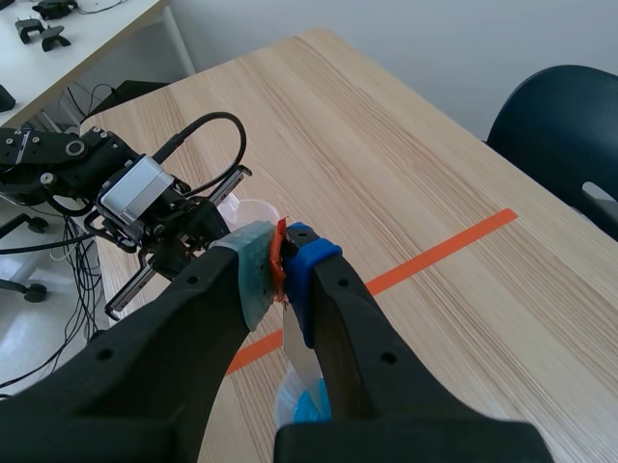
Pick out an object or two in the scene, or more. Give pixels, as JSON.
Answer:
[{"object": "plate", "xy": [300, 365]}, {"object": "blue solution", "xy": [311, 403]}]

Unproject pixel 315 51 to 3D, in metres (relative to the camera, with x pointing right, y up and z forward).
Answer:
(0.000, 0.392, 0.827)

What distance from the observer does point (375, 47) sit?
1.04m

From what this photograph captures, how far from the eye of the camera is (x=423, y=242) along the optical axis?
49.3 centimetres

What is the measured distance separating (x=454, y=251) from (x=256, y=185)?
0.31m

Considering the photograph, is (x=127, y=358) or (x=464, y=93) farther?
(x=464, y=93)

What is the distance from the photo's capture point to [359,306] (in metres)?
0.08

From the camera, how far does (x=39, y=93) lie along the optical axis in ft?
2.91

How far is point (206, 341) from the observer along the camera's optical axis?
0.09 meters

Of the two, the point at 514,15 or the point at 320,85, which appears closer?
the point at 320,85

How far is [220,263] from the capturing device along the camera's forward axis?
0.10 meters

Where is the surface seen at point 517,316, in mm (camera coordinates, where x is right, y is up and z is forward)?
(224, -97, 416)

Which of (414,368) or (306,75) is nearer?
(414,368)

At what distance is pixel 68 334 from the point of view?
1.30 meters

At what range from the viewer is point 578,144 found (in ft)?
1.83

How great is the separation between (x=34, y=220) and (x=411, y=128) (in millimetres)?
1662

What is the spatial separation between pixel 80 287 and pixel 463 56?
147.4cm

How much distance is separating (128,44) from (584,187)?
1408 millimetres
